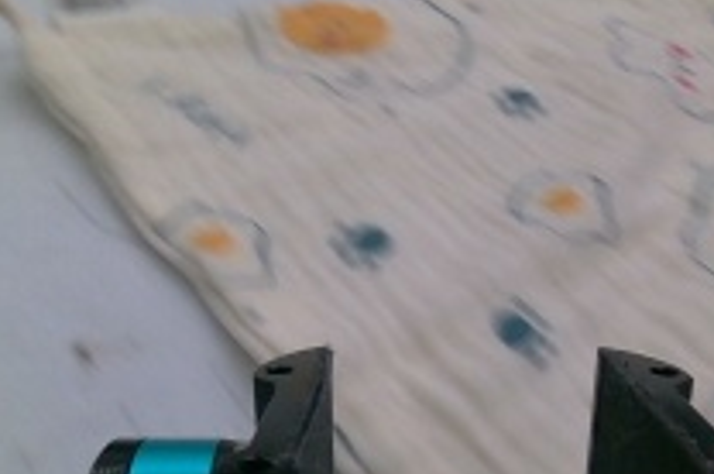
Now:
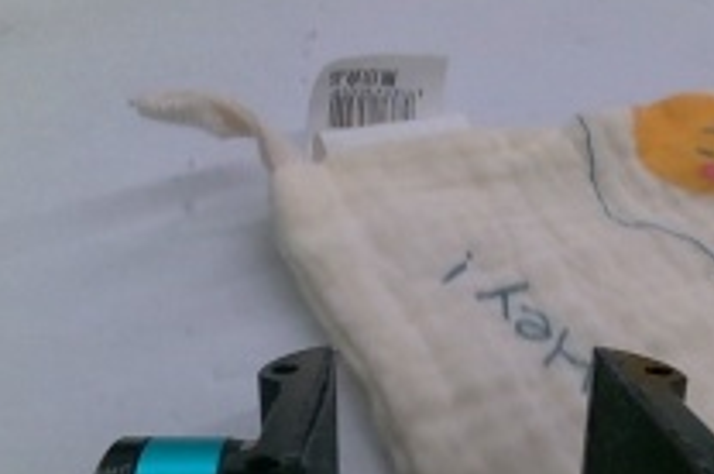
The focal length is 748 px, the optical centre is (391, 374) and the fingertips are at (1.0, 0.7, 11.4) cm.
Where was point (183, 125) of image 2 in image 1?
out of view
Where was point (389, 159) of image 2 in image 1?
[107, 31]
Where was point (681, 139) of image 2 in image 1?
[313, 25]
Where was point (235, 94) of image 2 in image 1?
out of view
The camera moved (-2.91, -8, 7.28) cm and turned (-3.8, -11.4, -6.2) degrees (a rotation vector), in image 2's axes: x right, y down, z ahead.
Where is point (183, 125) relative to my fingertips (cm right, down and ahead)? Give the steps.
In image 1: out of view, so can't triangulate
Depth by eye ≈ 16.0 cm
Right of the camera = (x − centre x) × depth / focal length = (183 − 391) × 16.0 / 748 = -4.4 cm
Down from the camera = (y − centre y) × depth / focal length = (125 − 374) × 16.0 / 748 = -5.3 cm
Offset = (right, down, depth) − fingertips = (-4.4, -5.3, 16.0) − (1.0, 0.7, 11.4) = (-5.4, -6.0, 4.6) cm
Is that point where the fingertips would close? no
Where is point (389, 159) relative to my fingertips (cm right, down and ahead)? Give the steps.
In image 1: (107, 31)
Lens distortion: small
Corrected for the turn = (107, 31) rotated by (3.8, 11.4, 6.2) degrees = (300, -33)
Parallax in y = -33 − 159 = -192 px
Pixels from centre = -33 − 374 = -407 px
Depth = (focal length × move down − pixels from centre × move ahead) / parallax = (748 × (-8) − (-407) × 7.28) / (-192) = (-5984 − (-2962.96)) / (-192) = -3021.04 / (-192) = 15.7 cm
Right of the camera = (x − centre x) × depth / focal length = (389 − 391) × 15.7 / 748 = 0.0 cm
Down from the camera = (y − centre y) × depth / focal length = (159 − 374) × 15.7 / 748 = -4.5 cm
Offset = (right, down, depth) − fingertips = (0.0, -4.5, 15.7) − (1.0, 0.7, 11.4) = (-1.0, -5.2, 4.3) cm
Is that point where the fingertips would close? no
